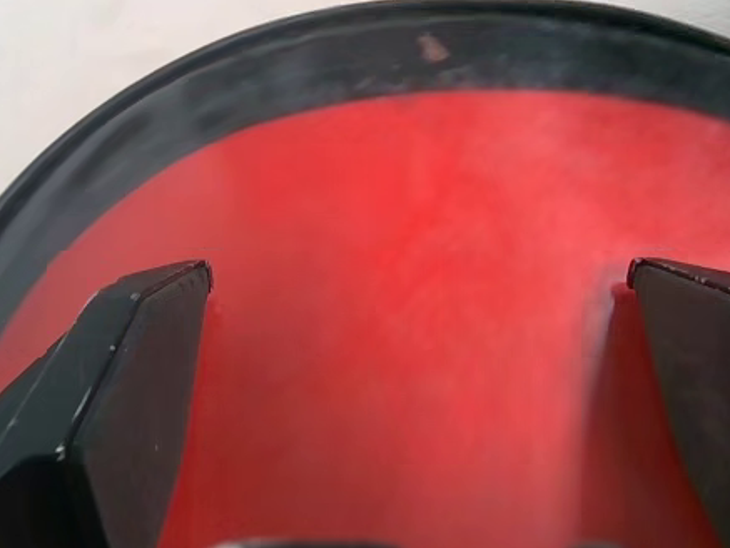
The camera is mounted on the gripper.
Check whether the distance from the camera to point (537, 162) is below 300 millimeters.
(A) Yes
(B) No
(A)

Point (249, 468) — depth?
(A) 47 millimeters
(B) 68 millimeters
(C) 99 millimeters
(C)

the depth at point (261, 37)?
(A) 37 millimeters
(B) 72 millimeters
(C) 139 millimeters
(C)

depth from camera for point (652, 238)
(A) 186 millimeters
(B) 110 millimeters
(B)

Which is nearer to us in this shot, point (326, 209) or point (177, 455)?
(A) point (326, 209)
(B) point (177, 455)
(B)

